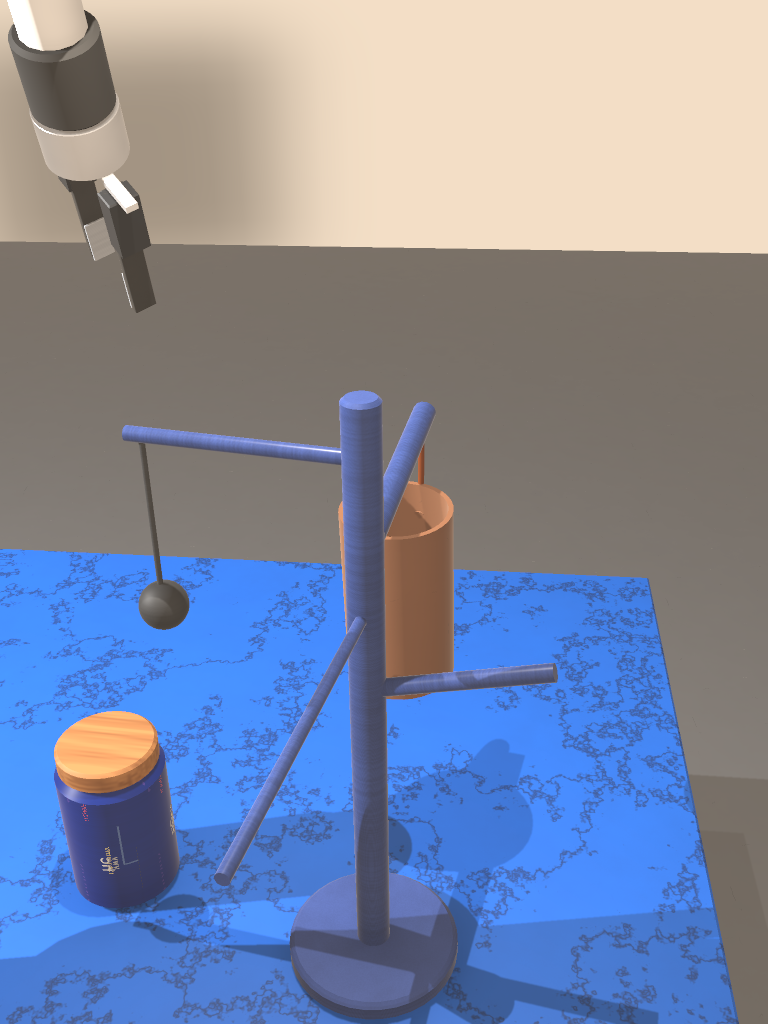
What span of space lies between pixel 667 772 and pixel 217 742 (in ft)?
1.11

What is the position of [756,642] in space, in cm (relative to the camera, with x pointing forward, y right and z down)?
(206.9, 71.4, 25.0)

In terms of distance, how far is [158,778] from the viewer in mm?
663

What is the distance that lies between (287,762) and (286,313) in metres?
3.53

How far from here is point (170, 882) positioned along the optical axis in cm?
70.1

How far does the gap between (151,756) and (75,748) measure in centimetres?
4.7

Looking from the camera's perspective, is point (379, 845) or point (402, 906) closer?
point (379, 845)

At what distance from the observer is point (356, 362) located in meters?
3.42

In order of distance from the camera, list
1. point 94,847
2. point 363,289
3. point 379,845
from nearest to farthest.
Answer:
point 379,845
point 94,847
point 363,289

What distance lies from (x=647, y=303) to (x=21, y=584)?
3.26 m

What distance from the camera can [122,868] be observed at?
0.67 meters

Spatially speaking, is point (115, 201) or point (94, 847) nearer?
point (94, 847)

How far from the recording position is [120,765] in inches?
25.33

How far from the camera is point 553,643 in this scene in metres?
0.94

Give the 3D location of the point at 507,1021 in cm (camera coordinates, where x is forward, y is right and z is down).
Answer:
(61.7, 7.1, 29.1)

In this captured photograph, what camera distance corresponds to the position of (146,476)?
1.768 ft

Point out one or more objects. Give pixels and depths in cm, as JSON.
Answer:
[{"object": "ball", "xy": [164, 604], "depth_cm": 56.4}]

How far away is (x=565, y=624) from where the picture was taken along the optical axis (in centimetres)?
96.5
